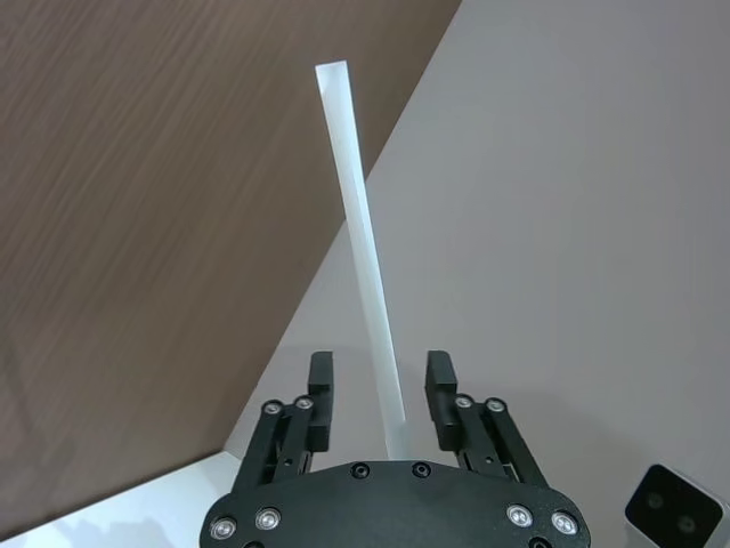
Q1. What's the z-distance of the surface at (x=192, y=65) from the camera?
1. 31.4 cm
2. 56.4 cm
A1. 1

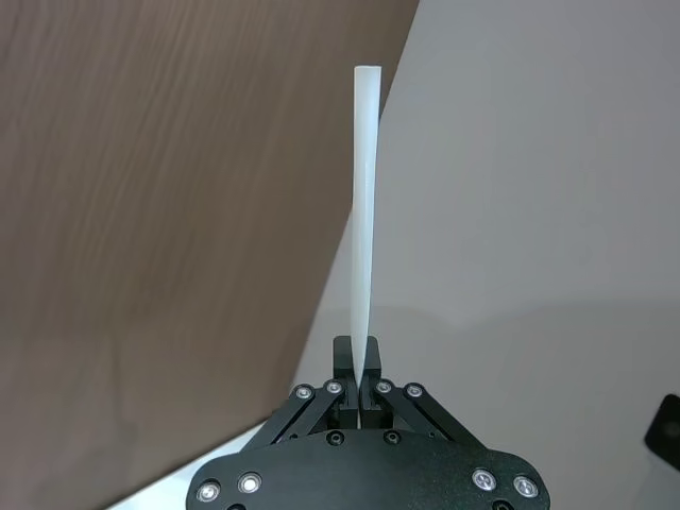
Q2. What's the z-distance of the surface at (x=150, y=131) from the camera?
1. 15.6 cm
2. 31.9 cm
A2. 2

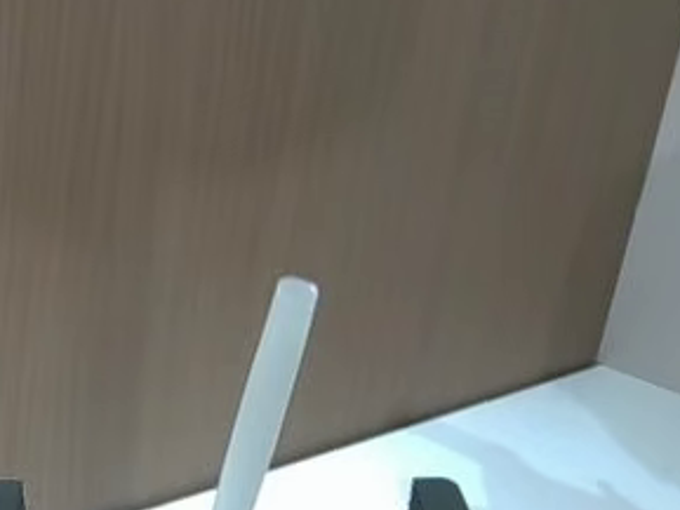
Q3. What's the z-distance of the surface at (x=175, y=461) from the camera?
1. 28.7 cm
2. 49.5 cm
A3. 2

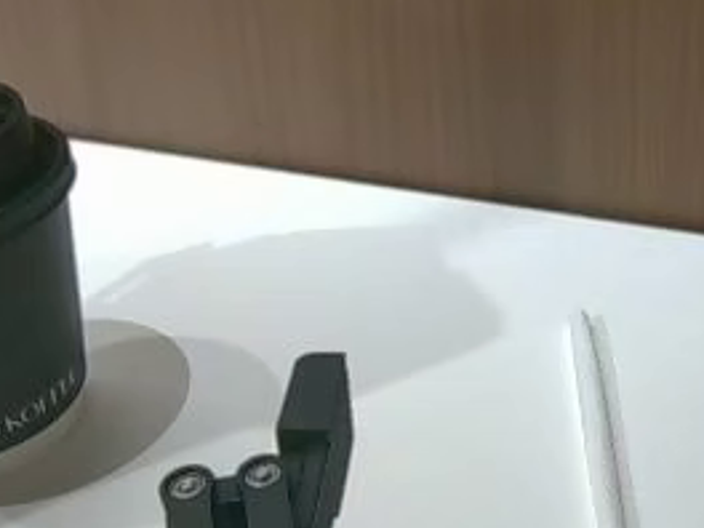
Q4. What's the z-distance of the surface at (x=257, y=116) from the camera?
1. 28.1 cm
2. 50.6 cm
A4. 2

